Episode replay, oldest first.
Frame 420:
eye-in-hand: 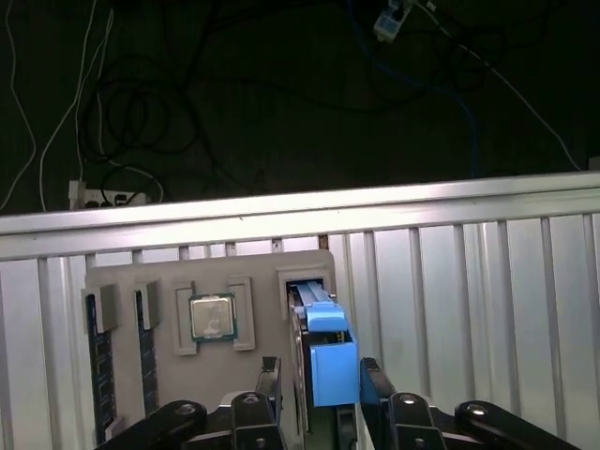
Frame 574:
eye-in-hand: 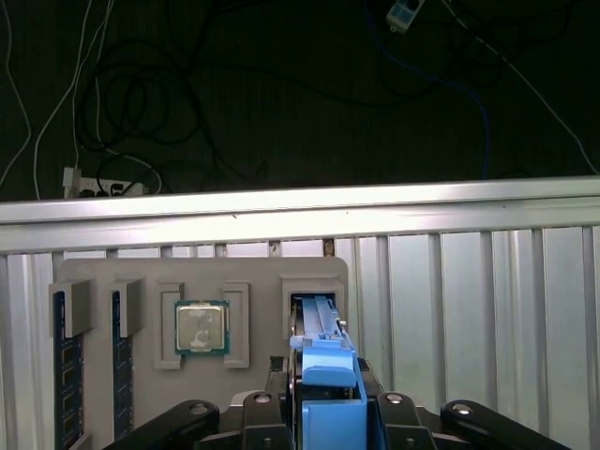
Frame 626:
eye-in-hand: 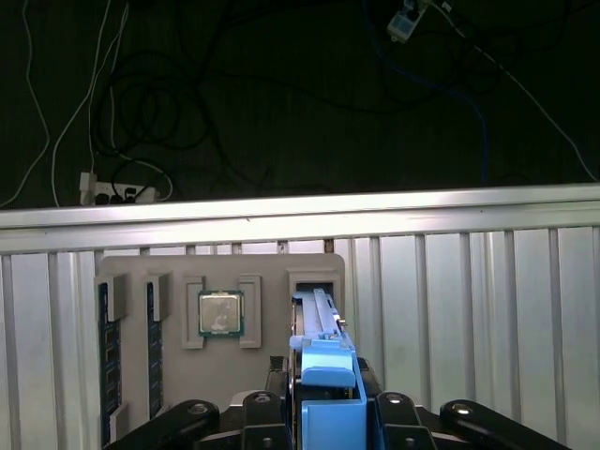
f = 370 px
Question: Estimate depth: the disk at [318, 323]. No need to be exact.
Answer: Roughly 18 centimeters.

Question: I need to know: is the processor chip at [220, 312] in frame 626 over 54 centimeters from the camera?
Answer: No

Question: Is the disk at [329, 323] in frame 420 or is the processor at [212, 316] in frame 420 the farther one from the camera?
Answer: The more distant is the processor.

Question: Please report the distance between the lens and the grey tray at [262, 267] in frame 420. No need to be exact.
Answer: Somewhere near 31 centimeters.

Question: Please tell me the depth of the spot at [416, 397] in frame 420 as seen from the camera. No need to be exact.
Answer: Roughly 11 centimeters from the viewpoint.

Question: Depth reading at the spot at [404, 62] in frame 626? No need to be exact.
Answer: Depth: 115 centimeters.

